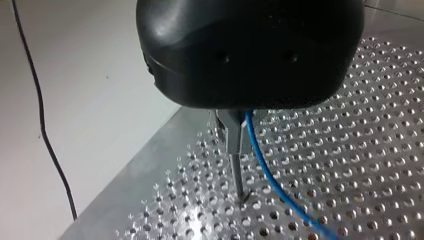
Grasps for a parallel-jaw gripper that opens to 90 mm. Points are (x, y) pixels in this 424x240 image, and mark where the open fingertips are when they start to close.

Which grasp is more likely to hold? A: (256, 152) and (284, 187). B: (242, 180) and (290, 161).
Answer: A

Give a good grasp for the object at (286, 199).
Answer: [[259, 154], [315, 224]]

